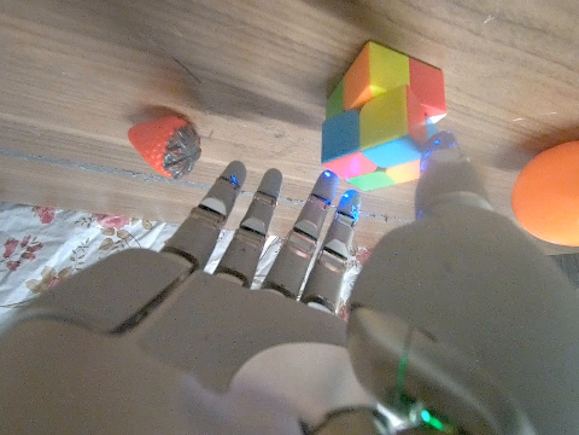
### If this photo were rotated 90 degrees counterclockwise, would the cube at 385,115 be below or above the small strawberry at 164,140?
above

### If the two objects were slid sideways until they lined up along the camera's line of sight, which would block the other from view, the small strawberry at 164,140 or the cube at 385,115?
the cube

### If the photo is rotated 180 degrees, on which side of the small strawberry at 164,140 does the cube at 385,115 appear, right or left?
left

